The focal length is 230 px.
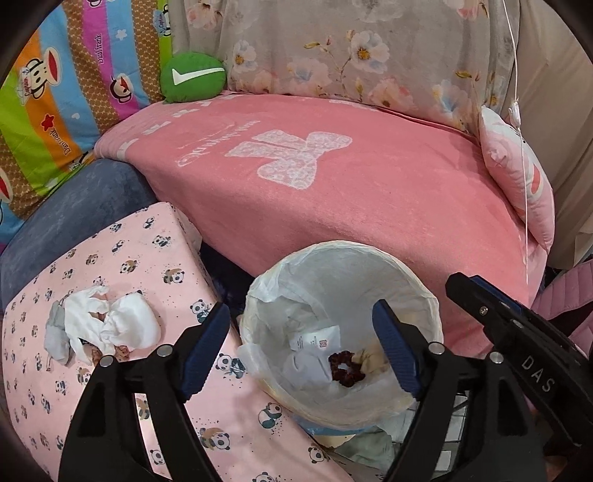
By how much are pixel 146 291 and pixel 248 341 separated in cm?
18.1

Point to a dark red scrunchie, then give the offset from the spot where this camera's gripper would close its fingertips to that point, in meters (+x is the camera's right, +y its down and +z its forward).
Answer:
(347, 369), offset (0.088, 0.208, 0.256)

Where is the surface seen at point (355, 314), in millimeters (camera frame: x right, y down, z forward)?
(105, 139, 420)

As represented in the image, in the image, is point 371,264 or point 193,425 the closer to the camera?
point 193,425

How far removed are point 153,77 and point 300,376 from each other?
4.364ft

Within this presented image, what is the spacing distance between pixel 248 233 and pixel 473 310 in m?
0.399

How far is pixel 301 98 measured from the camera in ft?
2.612

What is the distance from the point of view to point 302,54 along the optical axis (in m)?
0.685

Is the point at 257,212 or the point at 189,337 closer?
the point at 189,337

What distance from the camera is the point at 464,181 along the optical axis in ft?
1.388

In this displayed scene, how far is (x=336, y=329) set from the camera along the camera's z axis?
45.5 centimetres

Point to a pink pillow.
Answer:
(519,178)

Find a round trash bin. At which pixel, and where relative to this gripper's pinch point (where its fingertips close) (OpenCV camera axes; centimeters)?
(418, 293), offset (16.2, 3.4, 15.0)

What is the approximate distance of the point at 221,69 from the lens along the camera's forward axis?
2.811ft

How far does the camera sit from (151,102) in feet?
2.616

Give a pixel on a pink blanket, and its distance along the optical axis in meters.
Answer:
(370,193), 0.376 meters

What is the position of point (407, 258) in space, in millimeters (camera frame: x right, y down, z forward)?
(155, 22, 307)

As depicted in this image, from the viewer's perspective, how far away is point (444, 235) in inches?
12.53

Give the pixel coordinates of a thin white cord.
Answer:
(522, 148)

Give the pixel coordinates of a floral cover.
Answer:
(352,49)

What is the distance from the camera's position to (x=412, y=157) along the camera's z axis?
1.571 ft

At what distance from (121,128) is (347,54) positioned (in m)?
0.959
